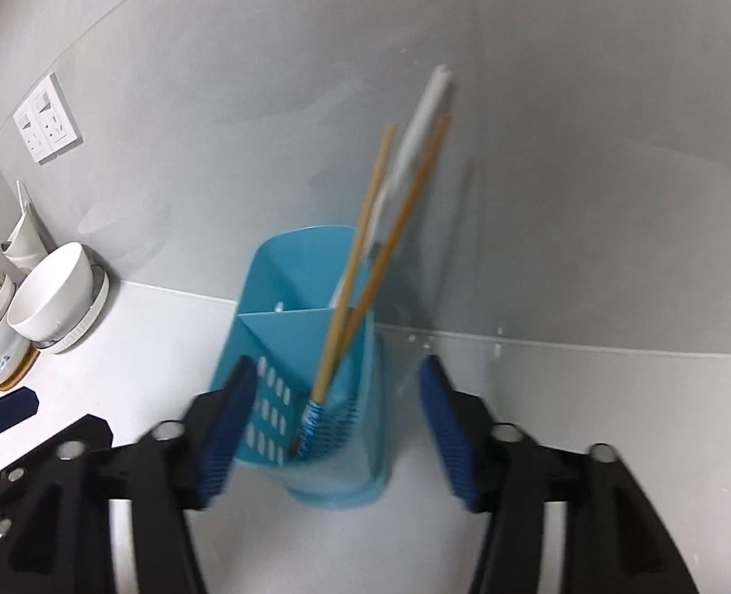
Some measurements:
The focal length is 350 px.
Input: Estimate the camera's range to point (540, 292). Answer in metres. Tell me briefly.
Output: From the lens, point (540, 292) is about 0.245 metres away.
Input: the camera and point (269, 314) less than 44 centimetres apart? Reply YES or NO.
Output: YES
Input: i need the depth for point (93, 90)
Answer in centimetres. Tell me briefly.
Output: Point (93, 90) sits 20.0 centimetres from the camera.
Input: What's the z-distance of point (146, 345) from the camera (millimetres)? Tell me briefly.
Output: Point (146, 345) is at a depth of 362 millimetres.
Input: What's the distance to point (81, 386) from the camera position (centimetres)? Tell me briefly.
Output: From where the picture was taken, point (81, 386) is about 32.8 centimetres away.
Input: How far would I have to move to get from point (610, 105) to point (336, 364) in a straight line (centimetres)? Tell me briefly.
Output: A string stretched from point (610, 105) to point (336, 364) would measure 21.0 centimetres.
